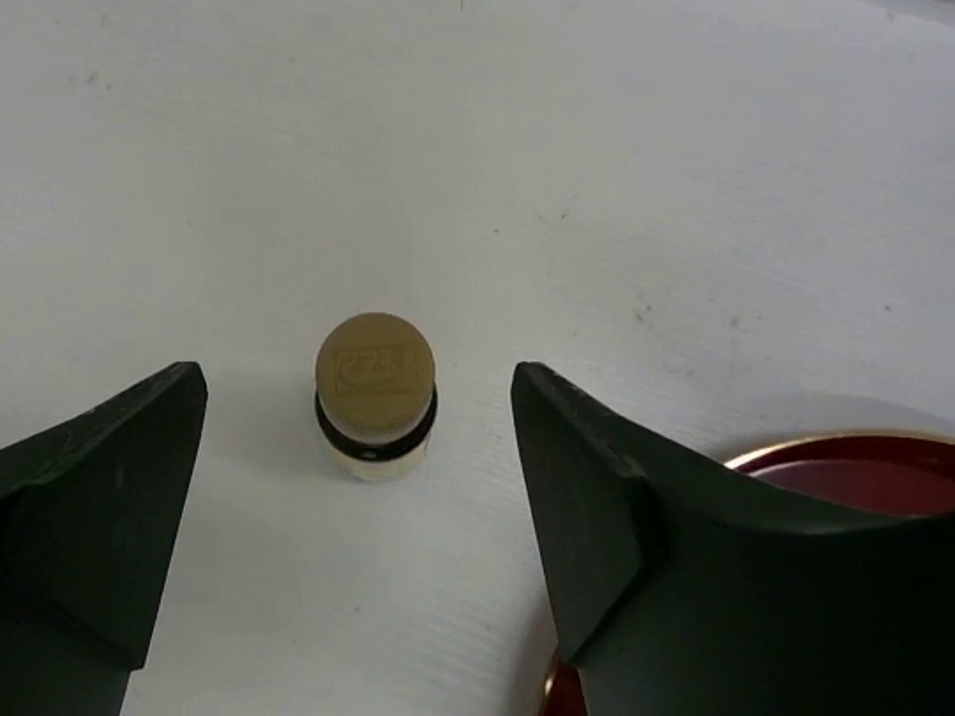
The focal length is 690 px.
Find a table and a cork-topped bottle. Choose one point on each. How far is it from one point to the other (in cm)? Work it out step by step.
Table: pixel (89, 134), depth ≈ 34.2 cm
Cork-topped bottle: pixel (376, 399), depth ≈ 15.5 cm
Gap across the image ≈ 17.9 cm
Depth gap = 34.2 - 15.5 = 18.7 cm
Total distance = √(gap across the image² + depth gap²) = √(17.9² + 18.7²) = 25.9 cm
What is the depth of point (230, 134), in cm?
34.2
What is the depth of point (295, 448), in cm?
30.1
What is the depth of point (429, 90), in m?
0.349
